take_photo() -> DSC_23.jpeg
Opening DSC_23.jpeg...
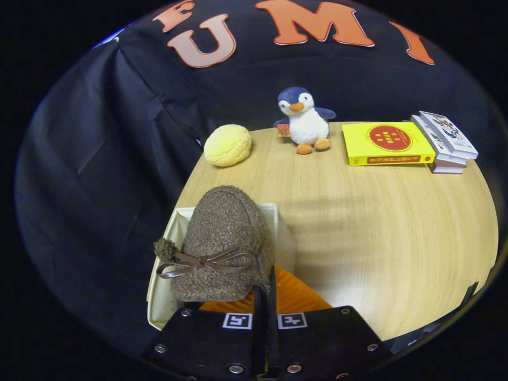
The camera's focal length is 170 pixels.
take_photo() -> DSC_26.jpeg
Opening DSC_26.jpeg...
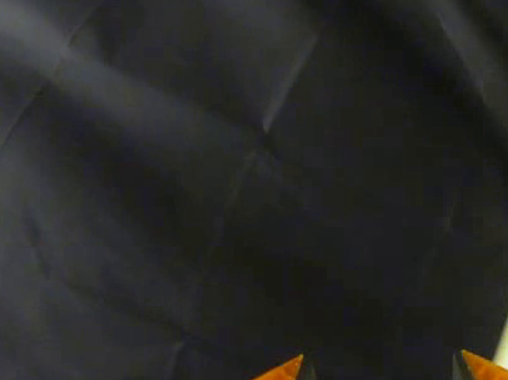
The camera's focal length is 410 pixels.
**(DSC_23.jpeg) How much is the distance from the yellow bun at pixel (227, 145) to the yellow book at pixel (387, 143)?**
Approximately 472 mm.

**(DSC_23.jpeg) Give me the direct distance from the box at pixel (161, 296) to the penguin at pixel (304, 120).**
Approximately 580 mm.

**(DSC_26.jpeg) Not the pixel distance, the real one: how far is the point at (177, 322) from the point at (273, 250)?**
About 190 mm, straight-line.

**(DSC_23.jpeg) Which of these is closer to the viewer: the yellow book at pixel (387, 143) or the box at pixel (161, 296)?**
The box, it seems.

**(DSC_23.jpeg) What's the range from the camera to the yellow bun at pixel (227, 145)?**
Somewhere near 518 mm.

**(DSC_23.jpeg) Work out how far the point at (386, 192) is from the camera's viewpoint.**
Around 327 mm.

